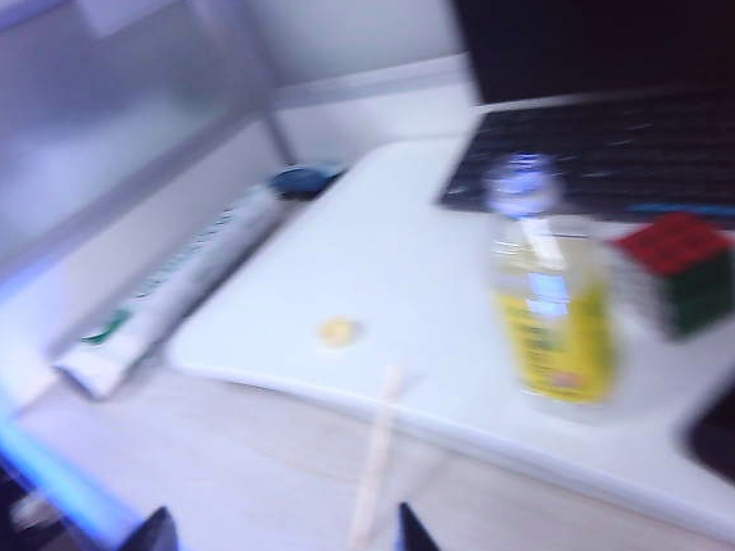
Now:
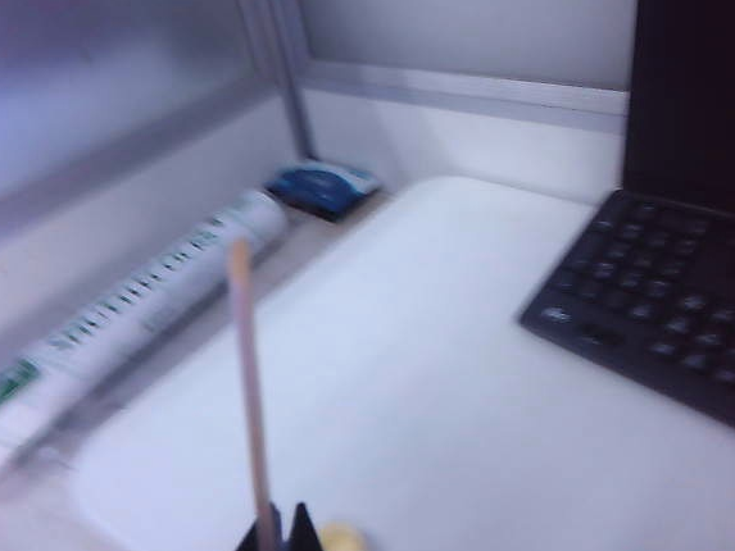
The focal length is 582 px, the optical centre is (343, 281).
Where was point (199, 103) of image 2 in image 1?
[202, 133]
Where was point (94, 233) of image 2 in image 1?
[146, 233]
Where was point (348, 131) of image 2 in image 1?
[313, 133]
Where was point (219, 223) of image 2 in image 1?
[232, 208]
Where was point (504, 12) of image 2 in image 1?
[391, 20]
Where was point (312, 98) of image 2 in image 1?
[283, 116]
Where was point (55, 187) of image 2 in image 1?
[116, 204]
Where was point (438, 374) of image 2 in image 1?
[386, 243]
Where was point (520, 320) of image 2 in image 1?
[432, 201]
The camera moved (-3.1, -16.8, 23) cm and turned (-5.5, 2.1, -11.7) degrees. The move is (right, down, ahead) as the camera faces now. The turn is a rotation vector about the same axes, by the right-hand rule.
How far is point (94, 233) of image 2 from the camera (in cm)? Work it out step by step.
In image 1: (146, 233)
Lens distortion: small
Corrected for the turn = (146, 233) rotated by (5.5, -2.1, 11.7) degrees = (139, 133)
Disparity in y = 133 − 233 = -100 px
Pixels from centre = 133 − 281 = -148 px
Depth = (focal length × move down − pixels from centre × move ahead) / disparity = (582 × (-16.8) − (-148) × 23) / (-100) = (-9777.6 − (-3404)) / (-100) = -6373.6 / (-100) = 63.7 cm
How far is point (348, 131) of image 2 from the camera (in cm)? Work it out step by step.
In image 1: (313, 133)
Lens distortion: small
Corrected for the turn = (313, 133) rotated by (5.5, -2.1, 11.7) degrees = (328, 67)
Disparity in y = 67 − 131 = -64 px
Pixels from centre = 67 − 281 = -214 px
Depth = (focal length × move down − pixels from centre × move ahead) / disparity = (582 × (-16.8) − (-214) × 23) / (-64) = (-9777.6 − (-4922)) / (-64) = -4855.6 / (-64) = 75.9 cm
